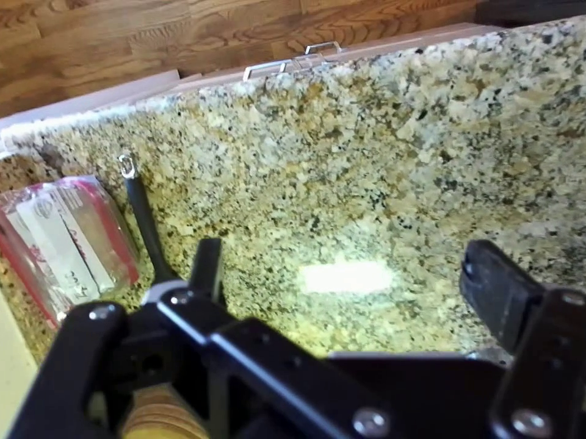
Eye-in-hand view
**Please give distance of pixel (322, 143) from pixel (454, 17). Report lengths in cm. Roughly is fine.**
approximately 99 centimeters

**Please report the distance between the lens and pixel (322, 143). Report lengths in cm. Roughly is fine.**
approximately 53 centimeters

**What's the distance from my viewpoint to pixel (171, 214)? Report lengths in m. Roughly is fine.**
approximately 0.61 meters

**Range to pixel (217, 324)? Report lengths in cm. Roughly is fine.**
approximately 10 centimeters

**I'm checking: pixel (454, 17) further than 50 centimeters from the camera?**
yes

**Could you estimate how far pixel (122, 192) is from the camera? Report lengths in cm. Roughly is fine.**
approximately 61 centimeters

